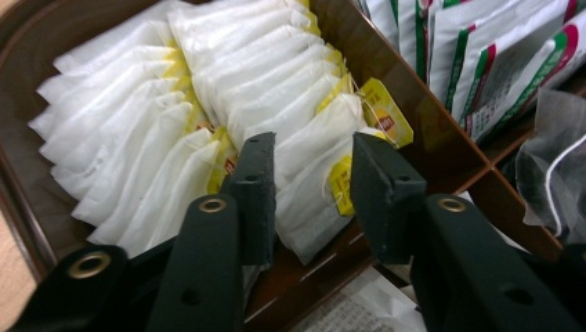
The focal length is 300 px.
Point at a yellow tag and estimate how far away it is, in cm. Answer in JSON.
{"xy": [383, 115], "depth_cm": 13.3}
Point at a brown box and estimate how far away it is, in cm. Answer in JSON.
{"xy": [46, 25], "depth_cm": 9.8}
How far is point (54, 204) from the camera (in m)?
0.090
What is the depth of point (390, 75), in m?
0.120
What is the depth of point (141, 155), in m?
0.104
